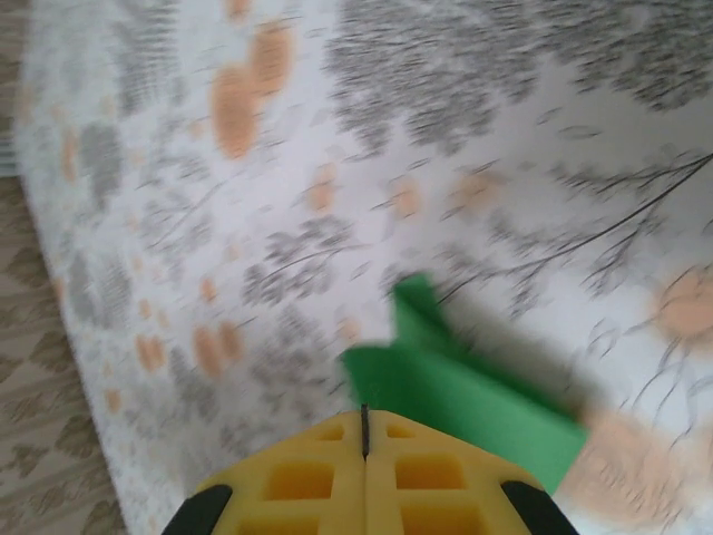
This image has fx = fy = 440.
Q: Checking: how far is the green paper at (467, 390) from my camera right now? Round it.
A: about 0.14 metres
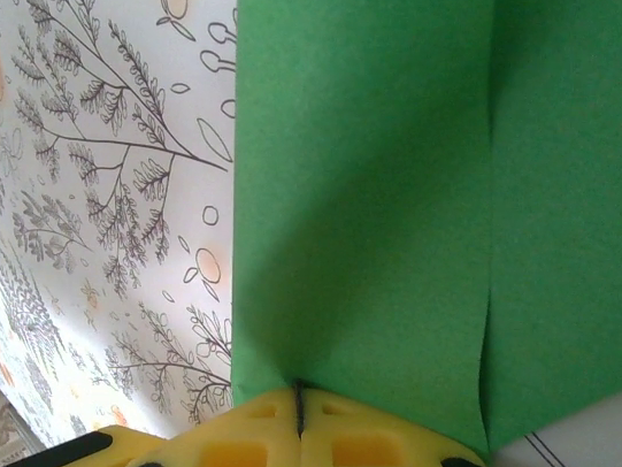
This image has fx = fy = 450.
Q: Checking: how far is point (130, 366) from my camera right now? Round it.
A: about 0.17 metres
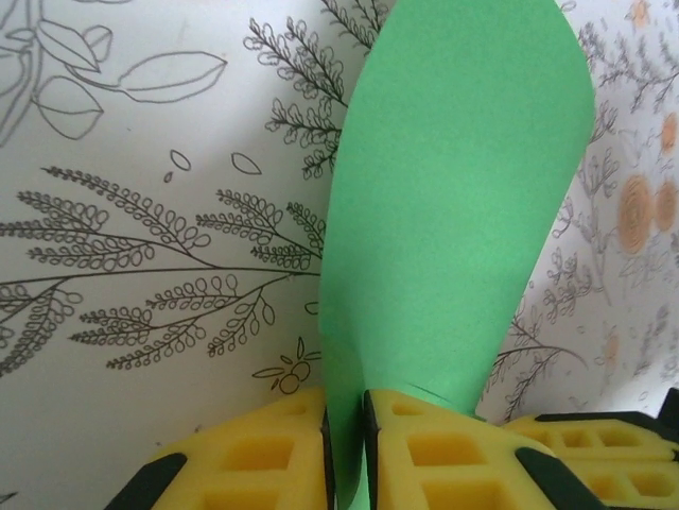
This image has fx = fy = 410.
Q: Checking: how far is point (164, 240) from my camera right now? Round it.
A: about 0.08 metres
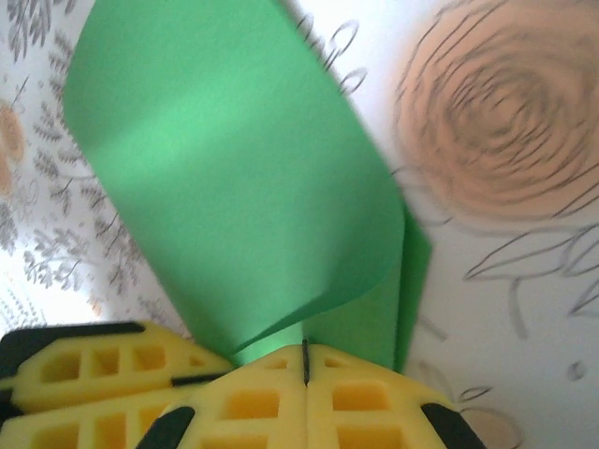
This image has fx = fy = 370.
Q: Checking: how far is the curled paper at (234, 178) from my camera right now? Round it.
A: about 0.10 metres
